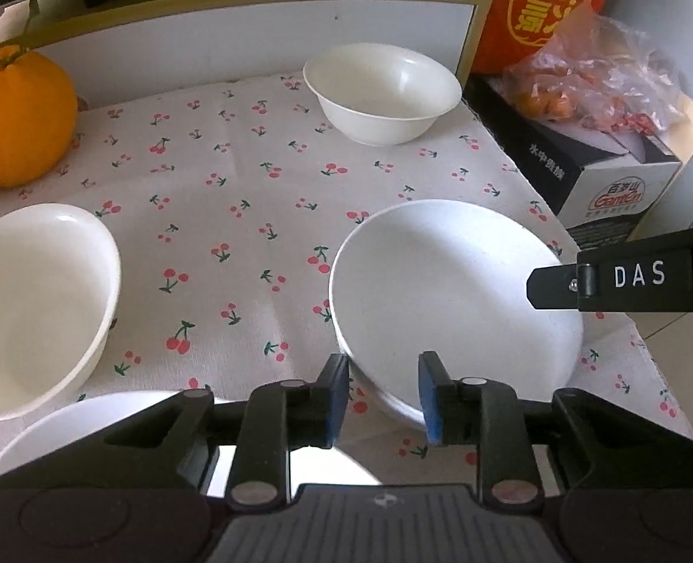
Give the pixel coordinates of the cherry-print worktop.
[222, 189]
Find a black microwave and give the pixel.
not in frame
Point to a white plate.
[456, 290]
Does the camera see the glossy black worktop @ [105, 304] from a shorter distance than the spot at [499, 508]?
not found
